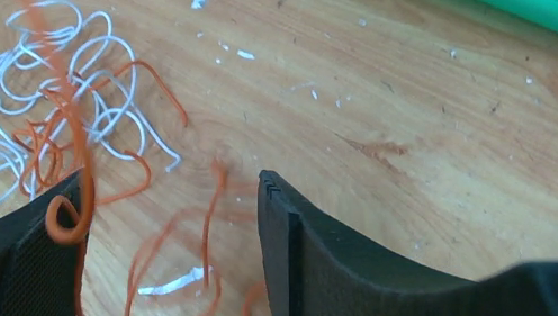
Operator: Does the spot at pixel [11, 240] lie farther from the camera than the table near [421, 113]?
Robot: No
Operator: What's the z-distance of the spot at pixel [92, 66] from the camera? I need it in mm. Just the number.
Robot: 236
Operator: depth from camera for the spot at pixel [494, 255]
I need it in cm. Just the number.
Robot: 19.2
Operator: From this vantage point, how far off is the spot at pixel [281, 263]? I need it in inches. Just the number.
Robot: 4.4
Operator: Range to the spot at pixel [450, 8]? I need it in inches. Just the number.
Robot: 8.6
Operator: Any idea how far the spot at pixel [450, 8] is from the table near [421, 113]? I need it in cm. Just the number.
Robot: 5.0
